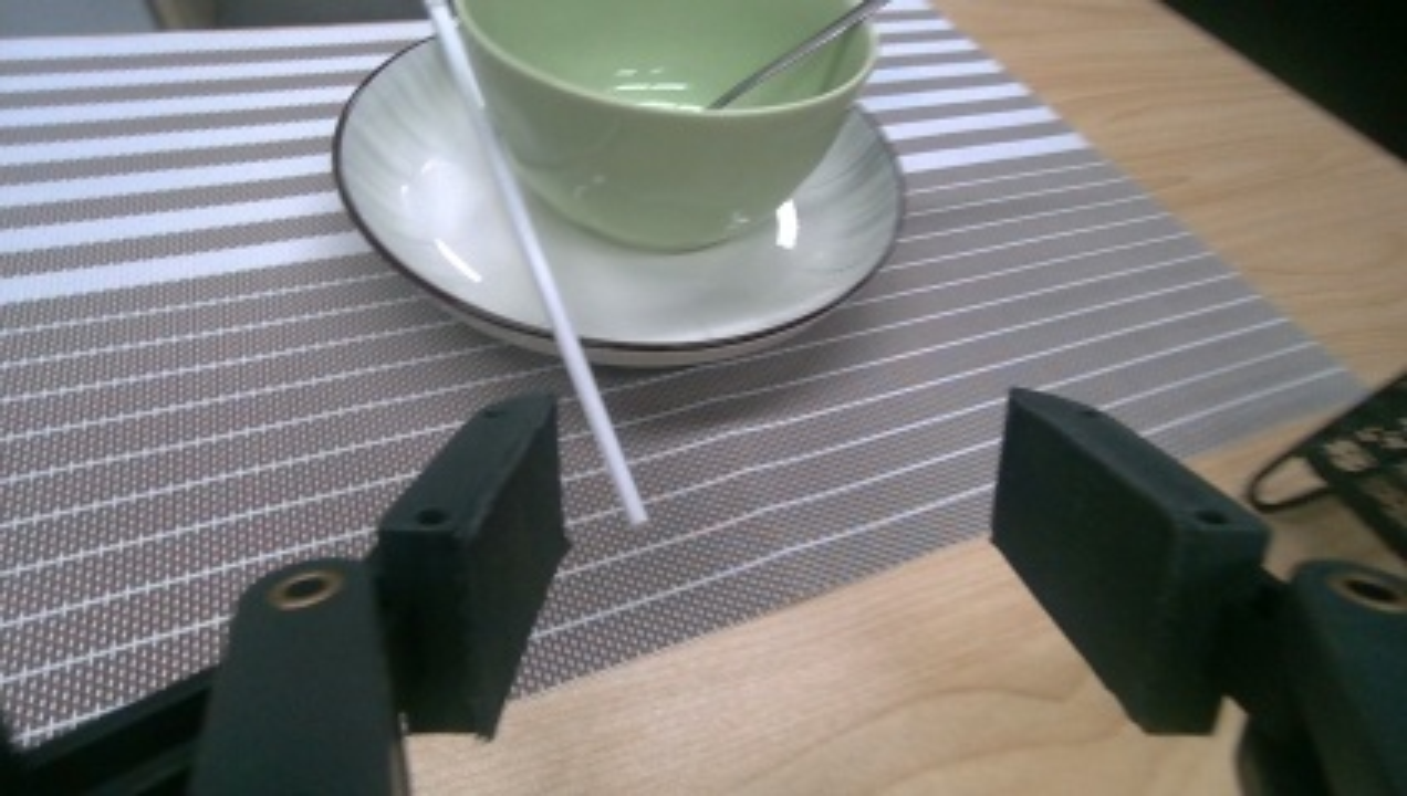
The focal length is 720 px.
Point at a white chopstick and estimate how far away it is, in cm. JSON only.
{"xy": [602, 432], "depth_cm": 15.8}
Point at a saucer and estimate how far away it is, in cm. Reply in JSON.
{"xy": [665, 306], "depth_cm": 22.5}
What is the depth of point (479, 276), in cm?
22.1
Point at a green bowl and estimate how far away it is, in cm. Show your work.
Pixel: (665, 174)
Opposite edges: (496, 124), (837, 124)
Size in pixels = 837 - 496 = 341 px
True size ~ 9.3 cm
Depth = focal length * true size / size in pixels = 720 * 9.3 / 341 = 19.6 cm
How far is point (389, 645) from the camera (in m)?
0.070
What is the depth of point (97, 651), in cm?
15.2
